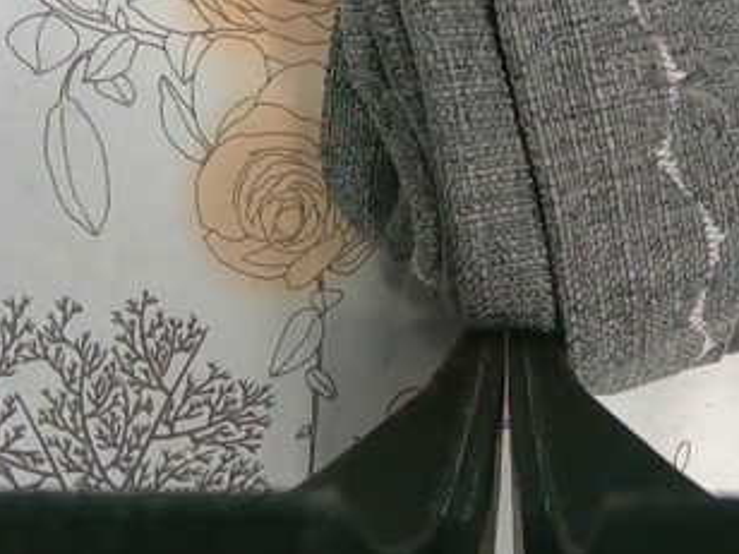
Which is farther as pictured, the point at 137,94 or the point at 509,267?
the point at 137,94

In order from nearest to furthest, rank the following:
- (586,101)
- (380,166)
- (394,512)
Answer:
(394,512) → (586,101) → (380,166)

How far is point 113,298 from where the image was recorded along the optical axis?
150mm

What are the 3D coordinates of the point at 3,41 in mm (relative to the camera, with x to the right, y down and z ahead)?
(-53, -35, 146)

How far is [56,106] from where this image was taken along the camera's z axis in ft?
0.482

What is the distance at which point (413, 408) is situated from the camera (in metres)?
0.103

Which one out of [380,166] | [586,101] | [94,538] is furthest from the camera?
[380,166]

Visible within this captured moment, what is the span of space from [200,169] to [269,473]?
49 mm

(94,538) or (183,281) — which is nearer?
(94,538)

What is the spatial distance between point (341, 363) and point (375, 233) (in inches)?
0.84

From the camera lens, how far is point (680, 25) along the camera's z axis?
0.380ft

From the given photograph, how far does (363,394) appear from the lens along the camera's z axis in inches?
6.04

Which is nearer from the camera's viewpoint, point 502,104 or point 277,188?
point 502,104

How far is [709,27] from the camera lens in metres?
0.117

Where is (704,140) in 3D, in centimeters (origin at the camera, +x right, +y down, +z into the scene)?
(4.4, -1.8, 11.8)

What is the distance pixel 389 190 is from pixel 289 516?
0.106m

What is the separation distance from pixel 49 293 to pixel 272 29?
0.052m

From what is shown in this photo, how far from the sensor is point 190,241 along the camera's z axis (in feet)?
0.492

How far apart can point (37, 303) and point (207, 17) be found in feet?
0.163

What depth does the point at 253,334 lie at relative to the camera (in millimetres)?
152

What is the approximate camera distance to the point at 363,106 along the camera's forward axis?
141 mm

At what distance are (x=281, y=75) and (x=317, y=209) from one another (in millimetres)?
22

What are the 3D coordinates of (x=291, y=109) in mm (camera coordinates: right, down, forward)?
(-12, -26, 149)
